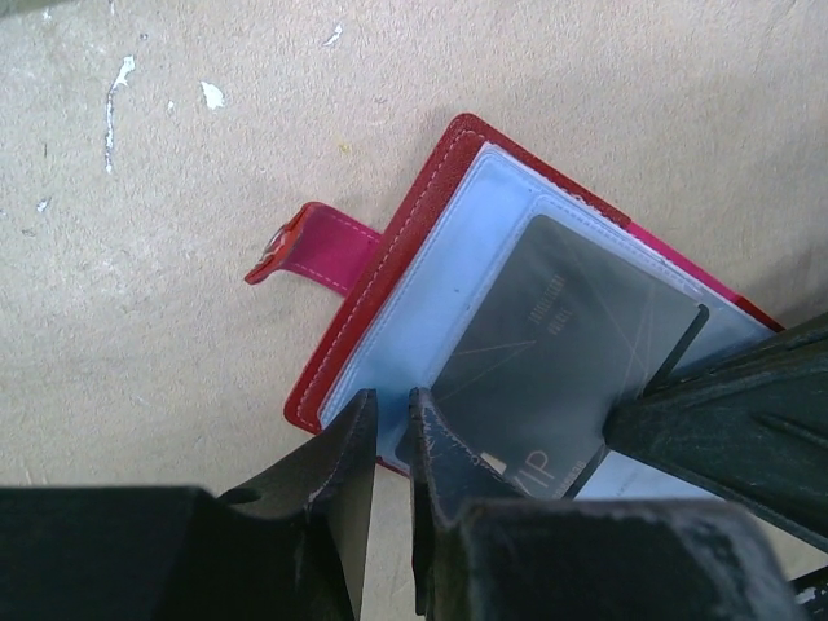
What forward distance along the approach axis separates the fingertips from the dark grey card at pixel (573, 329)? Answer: around 0.6 in
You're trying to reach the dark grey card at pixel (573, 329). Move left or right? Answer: right
